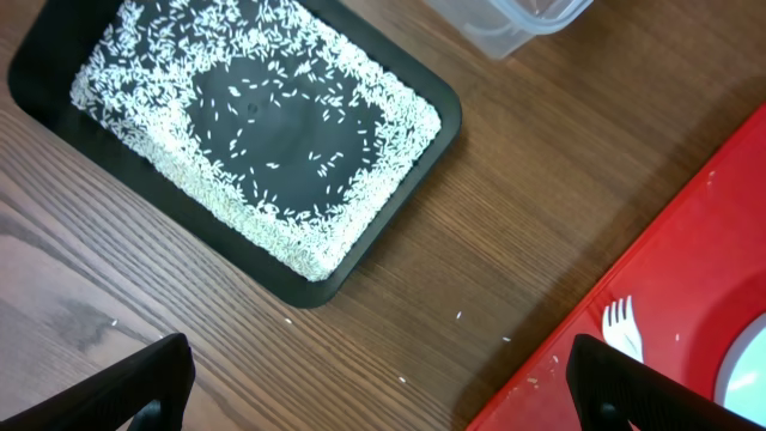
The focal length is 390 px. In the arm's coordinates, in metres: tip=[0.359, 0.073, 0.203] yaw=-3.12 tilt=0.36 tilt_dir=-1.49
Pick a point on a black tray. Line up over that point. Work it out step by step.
Black tray: at (73, 19)
Going straight down, the gripper lands at: (388, 233)
Gap right in the picture ≈ -0.228 m
Gap up in the picture ≈ 0.155 m
Picture right, in the arm's axes = (cos(yaw), sin(yaw)) = (cos(-3.12), sin(-3.12)) = (-1.000, -0.022)
Picture up, in the arm's axes = (-sin(yaw), cos(yaw)) = (0.022, -1.000)
Move = gap right × picture right + gap up × picture up = -0.228 × (-1.000, -0.022) + 0.155 × (0.022, -1.000) = (0.231, -0.150) m
New position = tip + move = (0.359, 0.073) + (0.231, -0.150) = (0.590, -0.077) m
Distance to move = √(0.231² + (-0.150)²) = 0.275 m
Already lined up (within 0.02 m)? 0.275 ≥ 0.02, so no
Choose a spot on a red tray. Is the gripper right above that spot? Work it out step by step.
Red tray: at (689, 271)
Going straight down, the gripper lands at: (388, 233)
Gap right in the picture ≈ 0.237 m
Gap up in the picture ≈ -0.026 m
Picture right, in the arm's axes = (cos(yaw), sin(yaw)) = (cos(-3.12), sin(-3.12)) = (-1.000, -0.022)
Picture up, in the arm's axes = (-sin(yaw), cos(yaw)) = (0.022, -1.000)
Move = gap right × picture right + gap up × picture up = 0.237 × (-1.000, -0.022) + (-0.026) × (0.022, -1.000) = (-0.238, 0.021) m
New position = tip + move = (0.359, 0.073) + (-0.238, 0.021) = (0.121, 0.094) m
Distance to move = √((-0.238)² + 0.021²) = 0.239 m
Lined up (within 0.02 m)? 0.239 ≥ 0.02, so no
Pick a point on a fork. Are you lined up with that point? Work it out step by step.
Fork: at (618, 327)
Going straight down, the gripper lands at: (388, 233)
Gap right in the picture ≈ 0.183 m
Gap up in the picture ≈ -0.072 m
Picture right, in the arm's axes = (cos(yaw), sin(yaw)) = (cos(-3.12), sin(-3.12)) = (-1.000, -0.022)
Picture up, in the arm's axes = (-sin(yaw), cos(yaw)) = (0.022, -1.000)
Move = gap right × picture right + gap up × picture up = 0.183 × (-1.000, -0.022) + (-0.072) × (0.022, -1.000) = (-0.185, 0.068) m
New position = tip + move = (0.359, 0.073) + (-0.185, 0.068) = (0.174, 0.141) m
Distance to move = √((-0.185)² + 0.068²) = 0.197 m
Lined up (within 0.02 m)? 0.197 ≥ 0.02, so no
